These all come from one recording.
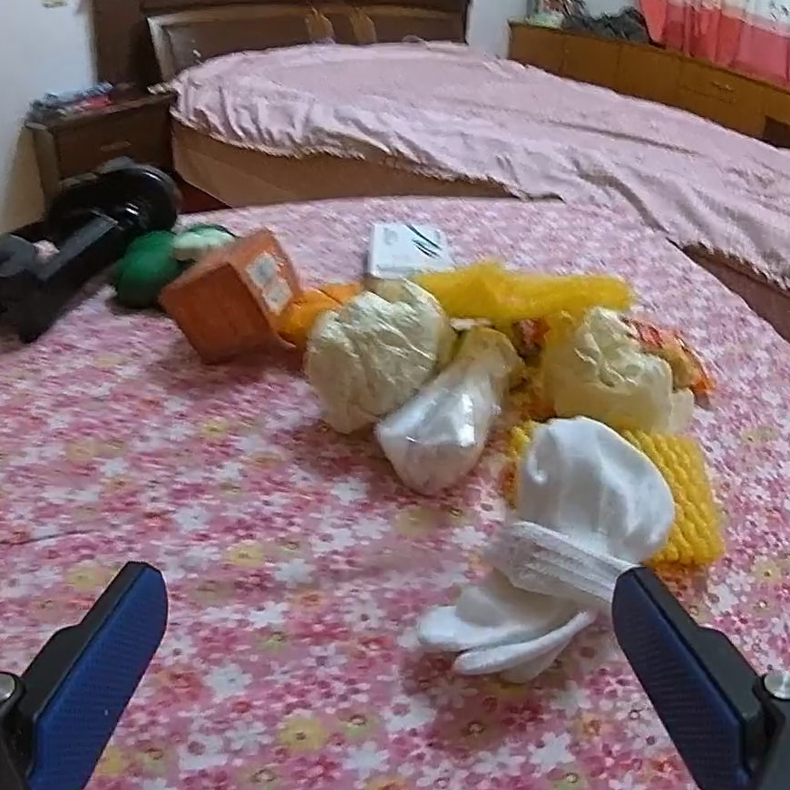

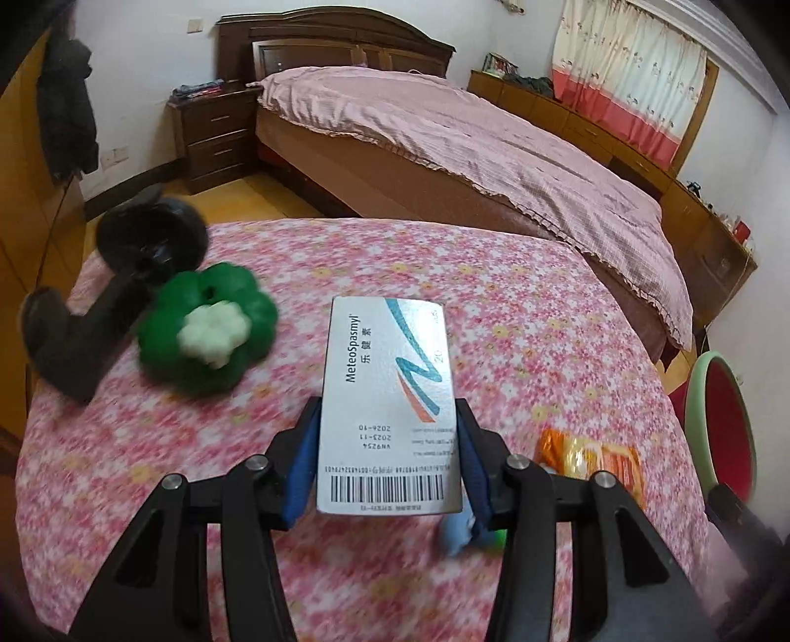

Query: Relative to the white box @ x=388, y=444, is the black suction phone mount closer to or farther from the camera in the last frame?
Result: farther
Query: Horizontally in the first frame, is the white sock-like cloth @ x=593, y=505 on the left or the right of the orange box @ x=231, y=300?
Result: right
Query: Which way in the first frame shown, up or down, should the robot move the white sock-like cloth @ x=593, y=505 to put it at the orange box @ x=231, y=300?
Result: up
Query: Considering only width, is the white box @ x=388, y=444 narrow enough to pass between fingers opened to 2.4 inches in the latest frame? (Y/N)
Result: Y
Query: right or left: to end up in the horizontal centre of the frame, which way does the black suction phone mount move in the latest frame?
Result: right
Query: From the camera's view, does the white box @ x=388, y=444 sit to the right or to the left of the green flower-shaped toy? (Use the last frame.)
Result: right
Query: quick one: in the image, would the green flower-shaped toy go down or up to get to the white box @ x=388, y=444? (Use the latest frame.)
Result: down
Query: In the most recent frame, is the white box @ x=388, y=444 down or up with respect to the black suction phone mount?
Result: down
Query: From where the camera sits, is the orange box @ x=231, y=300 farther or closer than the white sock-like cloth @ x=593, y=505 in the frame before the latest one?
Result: farther
